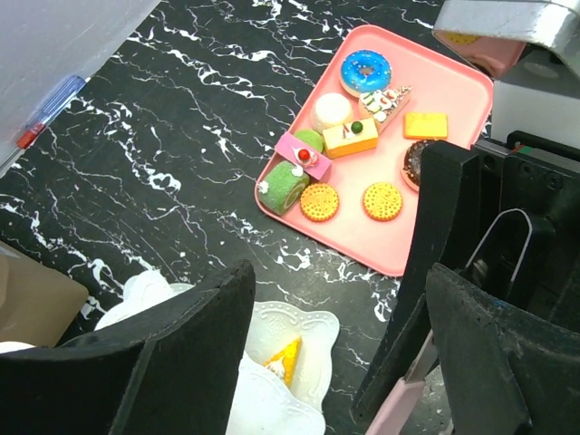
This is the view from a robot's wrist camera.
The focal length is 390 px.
If a flashlight at the orange square biscuit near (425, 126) were aimed straight at the green roll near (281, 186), which way across the photo would its beam point, left or right?
left
After a horizontal flip of the image, would the green roll sit on the left side of the orange square biscuit?
no
